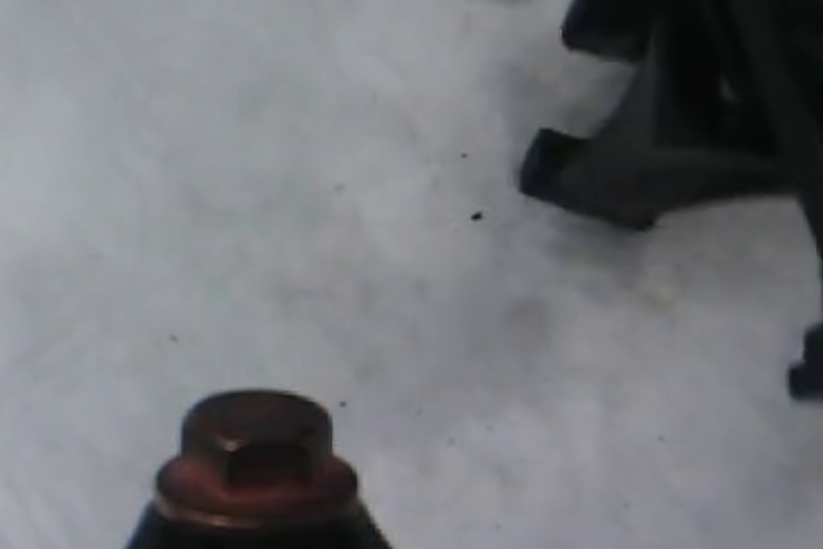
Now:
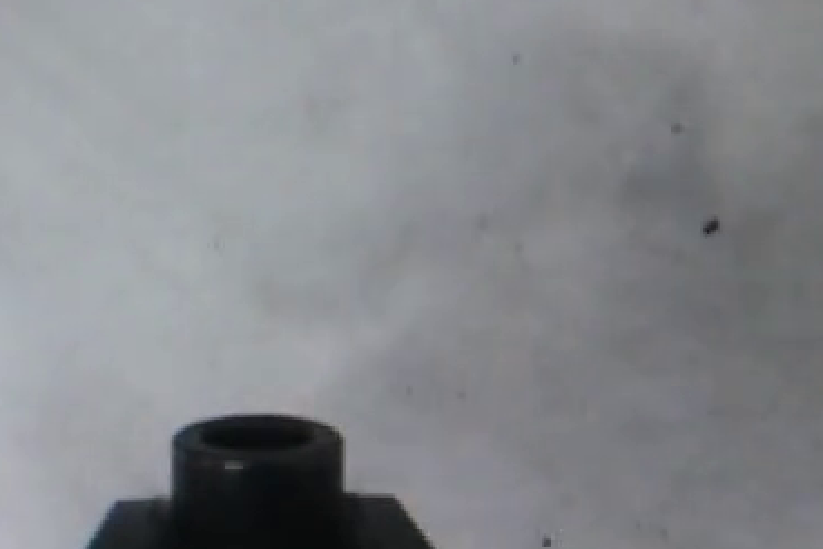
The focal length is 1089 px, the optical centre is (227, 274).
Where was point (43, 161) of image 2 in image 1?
[71, 86]
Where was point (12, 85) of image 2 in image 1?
[64, 37]
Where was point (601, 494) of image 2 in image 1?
[389, 371]
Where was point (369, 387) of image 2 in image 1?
[249, 270]
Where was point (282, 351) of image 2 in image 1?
[196, 236]
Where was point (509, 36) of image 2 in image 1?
[379, 74]
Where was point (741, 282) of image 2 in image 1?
[499, 248]
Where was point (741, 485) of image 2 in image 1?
[483, 382]
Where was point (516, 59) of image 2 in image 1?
[381, 87]
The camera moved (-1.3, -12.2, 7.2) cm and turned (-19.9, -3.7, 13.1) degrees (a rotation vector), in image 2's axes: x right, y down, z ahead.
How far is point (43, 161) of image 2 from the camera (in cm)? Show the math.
Match in image 1: (71, 86)
Lens distortion: small
With the camera's turn undone = (71, 86) rotated by (19.9, 3.7, -13.1) degrees = (38, -300)
Shift in y = -300 - 161 = -461 px
Pixels from centre = -300 - 274 = -574 px
Depth = (focal length * move down - pixels from centre * move ahead) / shift = (1089 * (-12.2) - (-574) * 7.2) / (-461) = (-13285.8 - (-4132.8)) / (-461) = -9153 / (-461) = 19.9 cm
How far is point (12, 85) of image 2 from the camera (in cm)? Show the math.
Match in image 1: (64, 37)
Lens distortion: small
With the camera's turn undone = (64, 37) rotated by (19.9, 3.7, -13.1) degrees = (14, -358)
Shift in y = -358 - 85 = -443 px
Pixels from centre = -358 - 274 = -632 px
Depth = (focal length * move down - pixels from centre * move ahead) / shift = (1089 * (-12.2) - (-632) * 7.2) / (-443) = (-13285.8 - (-4550.4)) / (-443) = -8735.4 / (-443) = 19.7 cm
